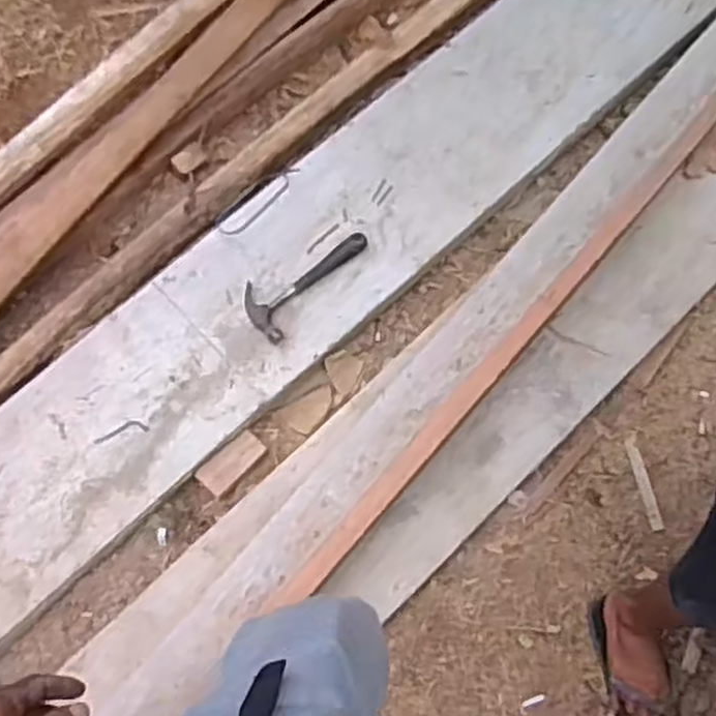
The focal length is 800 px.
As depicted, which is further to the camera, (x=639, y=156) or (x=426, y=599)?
(x=639, y=156)

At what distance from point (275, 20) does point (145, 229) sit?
1.417ft

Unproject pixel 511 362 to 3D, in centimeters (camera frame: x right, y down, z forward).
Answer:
(25.5, 1.2, 132.4)

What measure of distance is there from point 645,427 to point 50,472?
99.4cm

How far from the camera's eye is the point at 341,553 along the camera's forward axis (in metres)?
1.191

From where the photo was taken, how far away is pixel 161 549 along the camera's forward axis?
1291 mm

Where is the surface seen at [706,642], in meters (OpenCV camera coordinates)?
(0.560, 0.459, 1.252)

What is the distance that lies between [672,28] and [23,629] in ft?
5.028

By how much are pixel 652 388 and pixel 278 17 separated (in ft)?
3.026

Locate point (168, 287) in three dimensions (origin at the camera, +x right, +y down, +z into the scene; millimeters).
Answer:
(-320, -115, 1369)

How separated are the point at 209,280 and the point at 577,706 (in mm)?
914

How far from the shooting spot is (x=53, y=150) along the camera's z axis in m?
1.391

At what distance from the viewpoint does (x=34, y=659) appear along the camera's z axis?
1213mm

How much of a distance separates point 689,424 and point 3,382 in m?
1.159

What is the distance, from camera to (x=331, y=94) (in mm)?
1507

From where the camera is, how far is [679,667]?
125.7 centimetres

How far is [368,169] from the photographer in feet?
4.744

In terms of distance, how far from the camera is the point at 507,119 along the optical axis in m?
1.474

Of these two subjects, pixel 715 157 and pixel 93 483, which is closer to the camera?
pixel 93 483

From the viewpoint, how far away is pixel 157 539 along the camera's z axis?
1287 millimetres

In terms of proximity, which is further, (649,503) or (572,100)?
(572,100)
